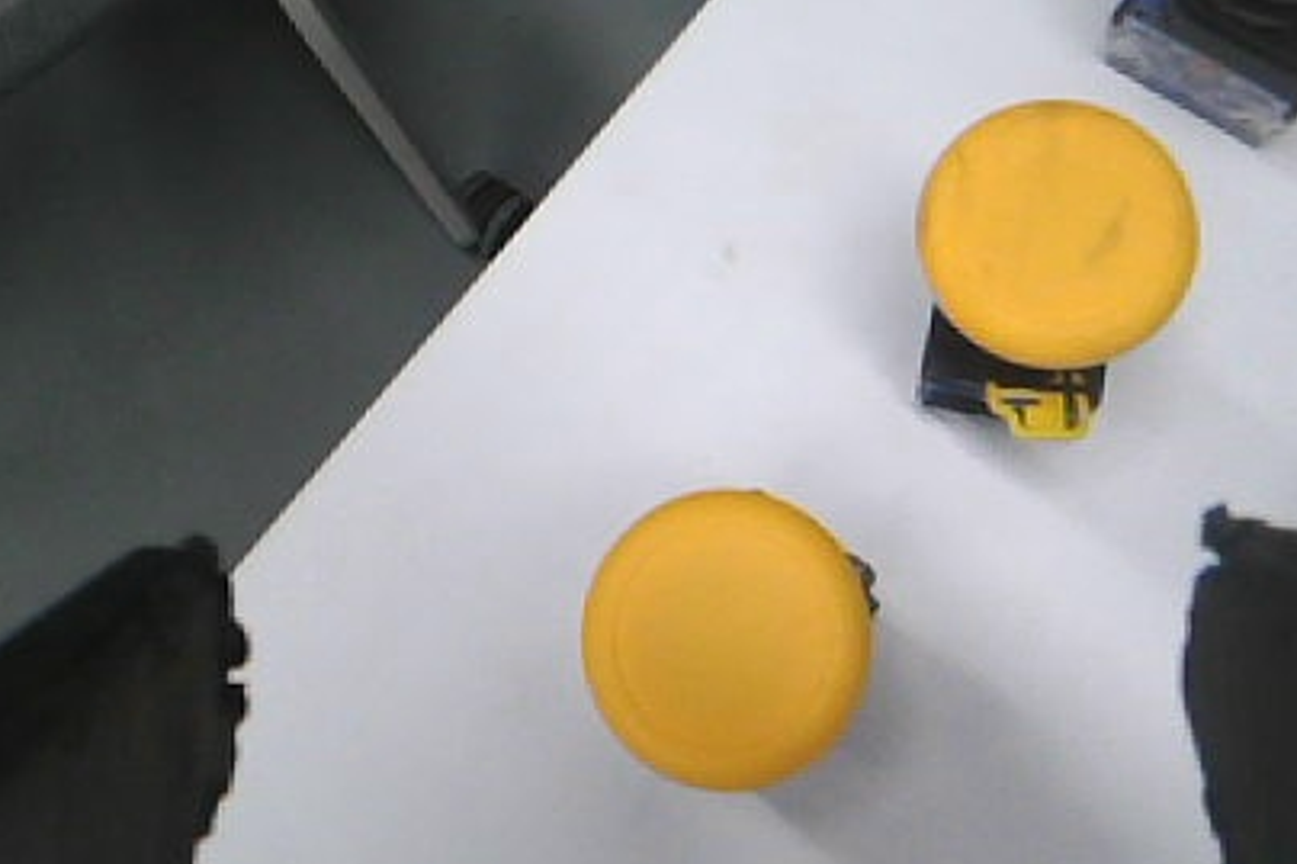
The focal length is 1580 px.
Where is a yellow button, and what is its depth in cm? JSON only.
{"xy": [730, 637], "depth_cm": 20.4}
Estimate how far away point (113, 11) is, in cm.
67.1
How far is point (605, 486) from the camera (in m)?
0.286
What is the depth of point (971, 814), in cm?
26.8
